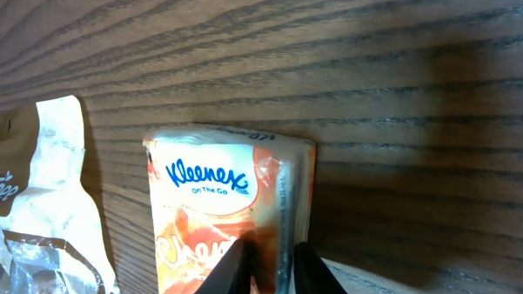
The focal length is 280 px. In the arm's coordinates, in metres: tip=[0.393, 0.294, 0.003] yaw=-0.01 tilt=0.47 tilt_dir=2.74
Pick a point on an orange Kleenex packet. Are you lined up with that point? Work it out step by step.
Orange Kleenex packet: pixel (217, 197)
Where the gripper would land: (275, 255)
Offset right in the picture ≈ -0.014 m
Offset up in the picture ≈ 0.022 m
Picture right, in the arm's axes = (cos(yaw), sin(yaw)) = (cos(-0.01), sin(-0.01)) = (1.000, -0.010)
Picture up, in the arm's axes = (-sin(yaw), cos(yaw)) = (0.010, 1.000)
Move = offset right × picture right + offset up × picture up = -0.014 × (1.000, -0.010) + 0.022 × (0.010, 1.000) = (-0.014, 0.022) m
Target = tip + move = (0.393, 0.294) + (-0.014, 0.022) = (0.379, 0.316) m
Length of the move = √((-0.014)² + 0.022²) = 0.026 m
Lined up (within 0.02 m)? 0.026 ≥ 0.02, so no
